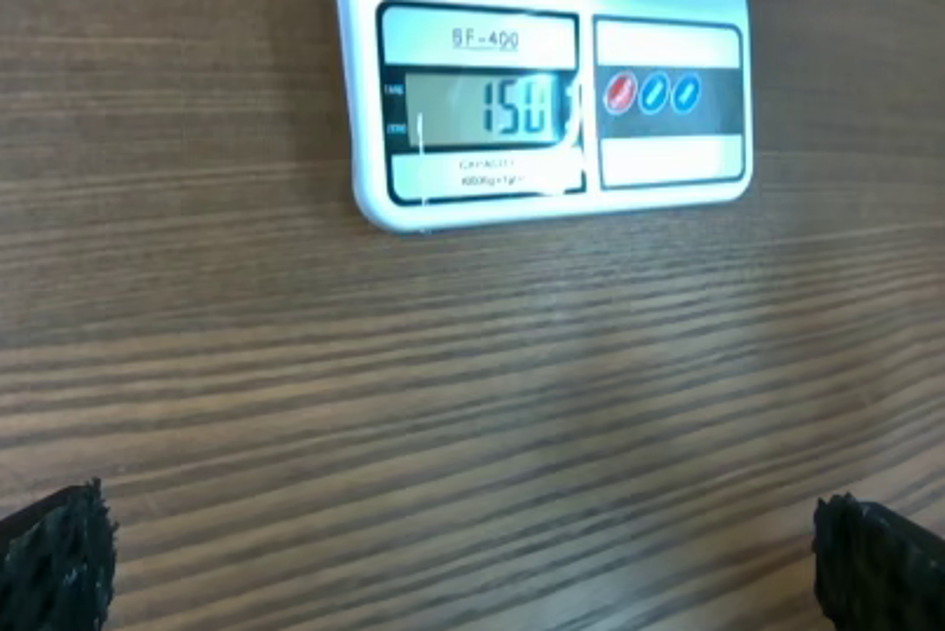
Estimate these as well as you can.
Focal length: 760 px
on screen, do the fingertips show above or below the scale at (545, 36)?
Below.
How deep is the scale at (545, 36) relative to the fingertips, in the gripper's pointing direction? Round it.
Approx. 0.17 m.
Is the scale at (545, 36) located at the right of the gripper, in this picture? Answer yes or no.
Yes.
